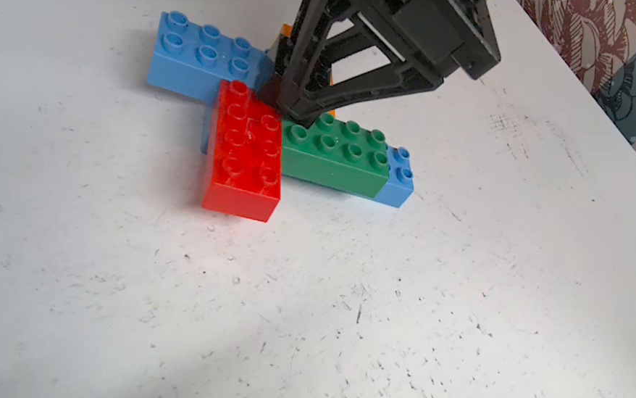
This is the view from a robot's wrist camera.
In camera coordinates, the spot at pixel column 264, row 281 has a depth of 25.2cm.
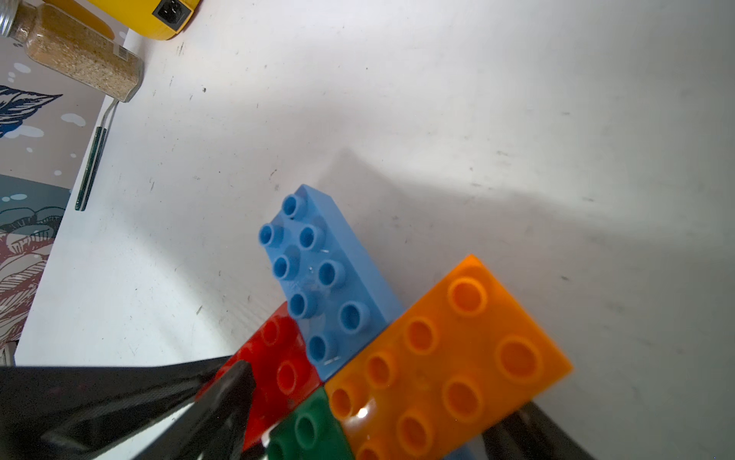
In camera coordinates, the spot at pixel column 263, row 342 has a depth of 10.0cm.
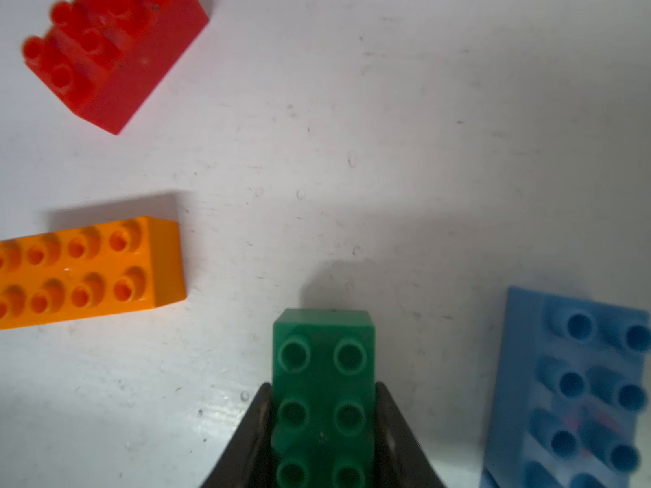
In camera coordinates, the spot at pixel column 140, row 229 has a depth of 9.7cm.
